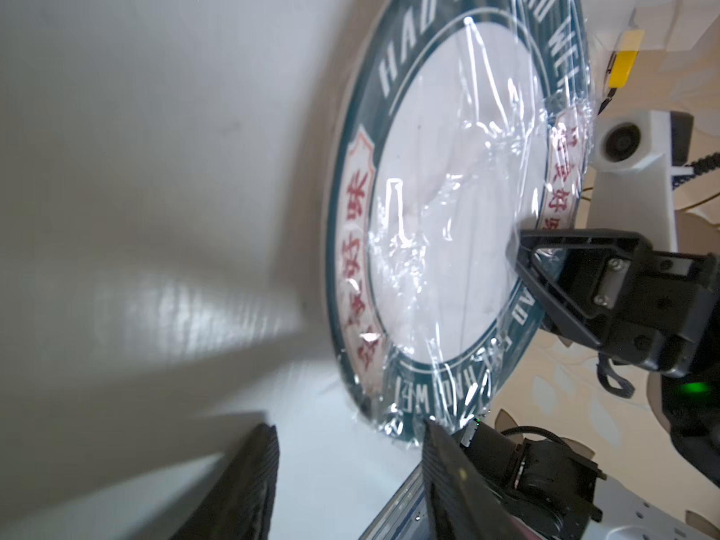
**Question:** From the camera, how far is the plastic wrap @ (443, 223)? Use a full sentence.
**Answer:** The depth of the plastic wrap @ (443, 223) is 4.7 inches.

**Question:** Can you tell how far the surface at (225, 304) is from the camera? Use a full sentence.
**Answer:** The depth of the surface at (225, 304) is 2.7 inches.

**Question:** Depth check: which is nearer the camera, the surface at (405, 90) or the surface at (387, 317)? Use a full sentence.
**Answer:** Depth-wise, of the surface at (405, 90) and the surface at (387, 317), the nearer is the surface at (405, 90).

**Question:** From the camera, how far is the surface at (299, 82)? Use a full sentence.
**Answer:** The camera sees the surface at (299, 82) at a depth of 2.4 inches.

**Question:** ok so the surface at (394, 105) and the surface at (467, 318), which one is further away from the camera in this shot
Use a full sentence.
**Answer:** Of the surface at (394, 105) and the surface at (467, 318), the camera is farther from the surface at (467, 318).

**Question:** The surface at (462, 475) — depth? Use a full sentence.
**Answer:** From the lens, the surface at (462, 475) is about 2.8 inches away.

